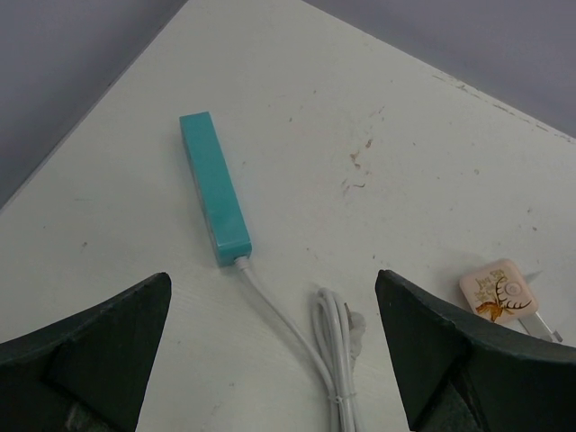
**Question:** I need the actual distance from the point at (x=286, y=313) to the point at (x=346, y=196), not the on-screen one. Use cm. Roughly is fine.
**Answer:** 16 centimetres

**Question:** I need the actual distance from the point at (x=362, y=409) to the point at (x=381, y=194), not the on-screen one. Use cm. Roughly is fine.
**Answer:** 24 centimetres

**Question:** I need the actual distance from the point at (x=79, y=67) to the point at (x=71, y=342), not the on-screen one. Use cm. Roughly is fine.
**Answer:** 41 centimetres

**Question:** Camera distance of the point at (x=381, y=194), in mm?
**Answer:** The camera is 434 millimetres from the point at (x=381, y=194).

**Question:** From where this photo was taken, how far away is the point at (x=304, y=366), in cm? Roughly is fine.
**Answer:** Around 34 centimetres.

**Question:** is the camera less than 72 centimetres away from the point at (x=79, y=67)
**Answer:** yes

